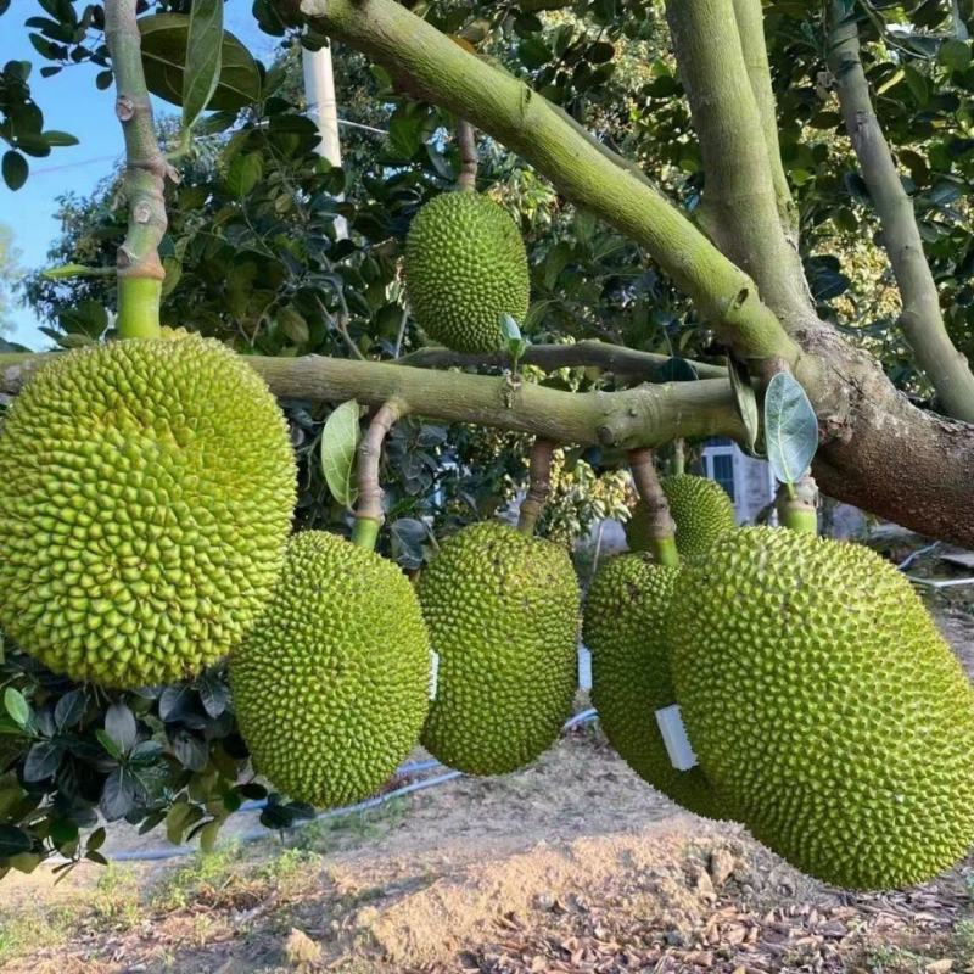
The distance between the lens and the round jackfruit at [332, 672] is 1.9 m.
In real life, the white label tag at [676, 738] is about 0.1 m long.
